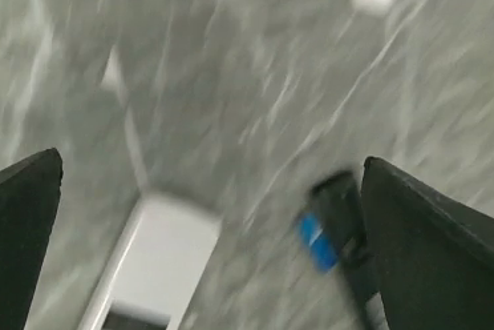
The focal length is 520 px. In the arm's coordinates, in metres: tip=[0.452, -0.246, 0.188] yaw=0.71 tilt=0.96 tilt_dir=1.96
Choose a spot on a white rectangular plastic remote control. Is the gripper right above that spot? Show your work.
White rectangular plastic remote control: pixel (150, 277)
Where the gripper would land: (105, 137)
Offset right in the picture: about 0.025 m
Offset up in the picture: about -0.080 m
Picture right, in the arm's axes = (cos(yaw), sin(yaw)) = (cos(0.71), sin(0.71)) = (0.758, 0.652)
Picture up, in the arm's axes = (-sin(yaw), cos(yaw)) = (-0.652, 0.758)
Move = offset right * picture right + offset up * picture up = 0.025 * (0.758, 0.652) + (-0.080) * (-0.652, 0.758) = (0.071, -0.044) m
Goal = tip + move = (0.452, -0.246) + (0.071, -0.044) = (0.523, -0.290) m
Length of the move = sqrt(0.071^2 + (-0.044)^2) = 0.084 m
Lined up (within 0.02 m)? 0.084 >= 0.02, so no
